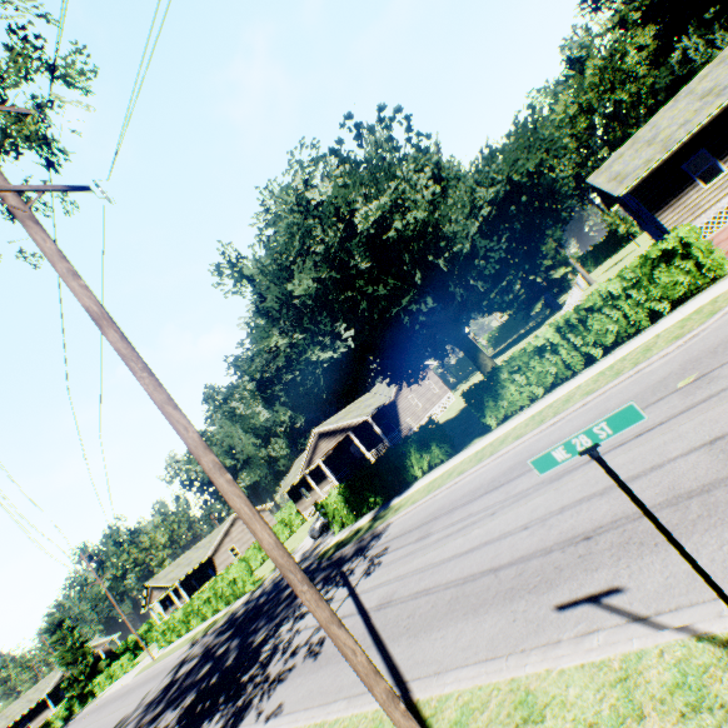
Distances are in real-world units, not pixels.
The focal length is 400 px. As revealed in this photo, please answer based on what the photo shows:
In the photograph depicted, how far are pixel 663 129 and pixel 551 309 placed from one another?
29613 millimetres

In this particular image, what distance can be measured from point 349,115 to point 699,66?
160 ft

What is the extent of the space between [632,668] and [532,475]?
644 centimetres

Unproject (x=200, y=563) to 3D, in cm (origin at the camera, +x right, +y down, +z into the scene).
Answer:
(-2097, 2562, 5072)

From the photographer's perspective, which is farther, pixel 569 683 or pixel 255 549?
pixel 255 549

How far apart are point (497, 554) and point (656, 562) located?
340 cm

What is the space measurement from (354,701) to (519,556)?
13.0ft

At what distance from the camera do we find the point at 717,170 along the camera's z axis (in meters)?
26.4

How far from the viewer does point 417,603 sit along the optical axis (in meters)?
8.61

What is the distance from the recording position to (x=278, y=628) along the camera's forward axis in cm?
1506

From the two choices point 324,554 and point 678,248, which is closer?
point 678,248

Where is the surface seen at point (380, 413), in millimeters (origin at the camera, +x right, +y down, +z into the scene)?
(1592, 4757, 38258)

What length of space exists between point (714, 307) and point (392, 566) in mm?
11453

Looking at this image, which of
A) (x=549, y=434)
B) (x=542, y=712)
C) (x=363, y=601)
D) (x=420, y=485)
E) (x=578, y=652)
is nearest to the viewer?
(x=542, y=712)

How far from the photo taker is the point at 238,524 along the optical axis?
5342 cm

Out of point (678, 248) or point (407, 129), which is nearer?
point (678, 248)

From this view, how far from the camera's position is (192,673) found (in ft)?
63.8

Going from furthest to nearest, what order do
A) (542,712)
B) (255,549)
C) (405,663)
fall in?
(255,549) > (405,663) > (542,712)

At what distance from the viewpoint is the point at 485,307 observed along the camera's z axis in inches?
745

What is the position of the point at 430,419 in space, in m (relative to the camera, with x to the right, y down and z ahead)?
(3.29, 2.76, 19.73)

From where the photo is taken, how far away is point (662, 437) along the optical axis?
7319 mm

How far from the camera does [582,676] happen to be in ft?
13.8

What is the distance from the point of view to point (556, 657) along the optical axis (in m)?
4.65
